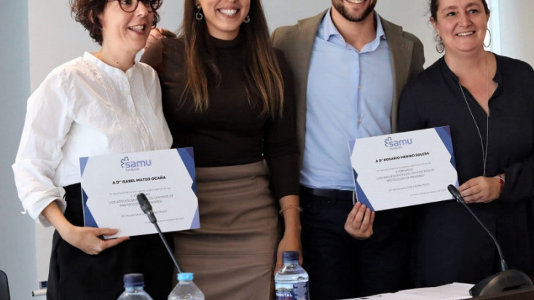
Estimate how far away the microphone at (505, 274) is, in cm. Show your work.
Opposite edges: (447, 185), (531, 287)
Physical size across the line of sight ≈ 35.5 cm
Apparent size = √((531 − 447)² + (287 − 185)²) = 132 px
Focal length ≈ 750 px
Depth = focal length × physical size / apparent size = 750 × 35.5 / 132 = 201.7 cm
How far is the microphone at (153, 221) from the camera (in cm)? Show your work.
Opposite edges: (139, 193), (179, 273)
Physical size across the line of sight ≈ 24.2 cm
Apparent size = √((179 − 139)² + (273 − 193)²) = 89 px
Depth = focal length × physical size / apparent size = 750 × 24.2 / 89 = 203.9 cm
